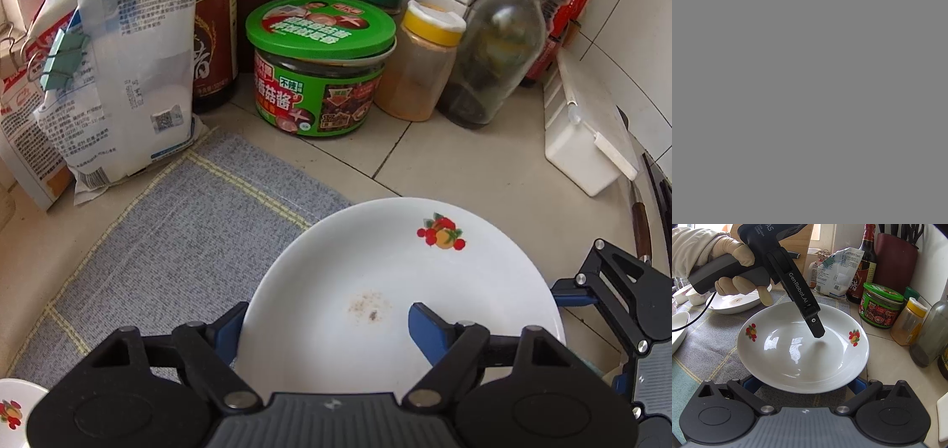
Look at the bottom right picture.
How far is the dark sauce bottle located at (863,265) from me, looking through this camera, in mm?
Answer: ~256 mm
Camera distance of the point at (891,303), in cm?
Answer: ~21 cm
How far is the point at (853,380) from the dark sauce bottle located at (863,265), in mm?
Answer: ~288 mm
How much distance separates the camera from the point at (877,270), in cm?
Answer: ~26 cm
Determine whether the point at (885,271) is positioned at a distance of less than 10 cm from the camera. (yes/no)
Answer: no
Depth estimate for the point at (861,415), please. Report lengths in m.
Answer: ~0.05 m
